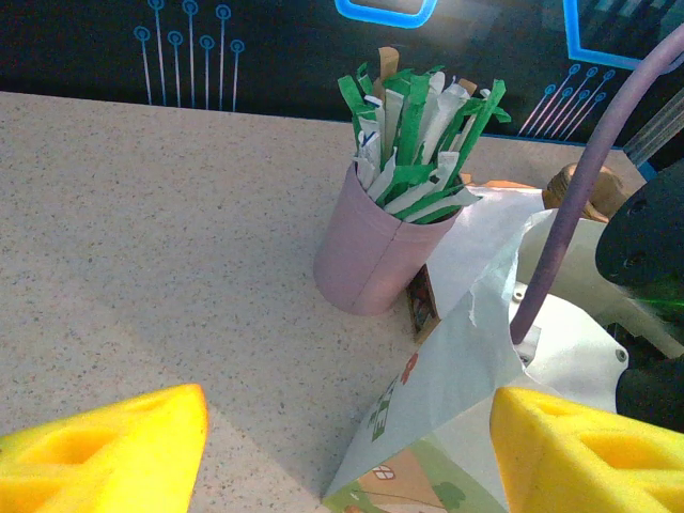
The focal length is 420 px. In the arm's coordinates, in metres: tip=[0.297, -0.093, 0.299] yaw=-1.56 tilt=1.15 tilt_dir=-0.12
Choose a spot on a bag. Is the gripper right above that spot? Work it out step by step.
Bag: at (419, 453)
Where the gripper would land: below the picture
Gap right in the picture ~ 0.068 m
Gap up in the picture ~ 0.017 m
Picture right, in the arm's axes = (cos(yaw), sin(yaw)) = (cos(-1.56), sin(-1.56)) = (0.011, -1.000)
Picture up, in the arm's axes = (-sin(yaw), cos(yaw)) = (1.000, 0.011)
Move = gap right * picture right + gap up * picture up = 0.068 * (0.011, -1.000) + 0.017 * (1.000, 0.011) = (0.018, -0.068) m
New position = tip + move = (0.297, -0.093) + (0.018, -0.068) = (0.315, -0.161) m
Distance to move = sqrt(0.018**2 + (-0.068)**2) = 0.070 m
Lined up (within 0.02 m)? 0.070 >= 0.02, so no
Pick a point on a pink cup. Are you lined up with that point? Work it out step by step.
Pink cup: at (371, 253)
Where the gripper would land: below the picture
Gap right in the picture ~ 0.071 m
Gap up in the picture ~ 0.191 m
Picture right, in the arm's axes = (cos(yaw), sin(yaw)) = (cos(-1.56), sin(-1.56)) = (0.011, -1.000)
Picture up, in the arm's axes = (-sin(yaw), cos(yaw)) = (1.000, 0.011)
Move = gap right * picture right + gap up * picture up = 0.071 * (0.011, -1.000) + 0.191 * (1.000, 0.011) = (0.192, -0.069) m
New position = tip + move = (0.297, -0.093) + (0.192, -0.069) = (0.489, -0.162) m
Distance to move = sqrt(0.192**2 + (-0.069)**2) = 0.204 m
Lined up (within 0.02 m)? 0.204 >= 0.02, so no
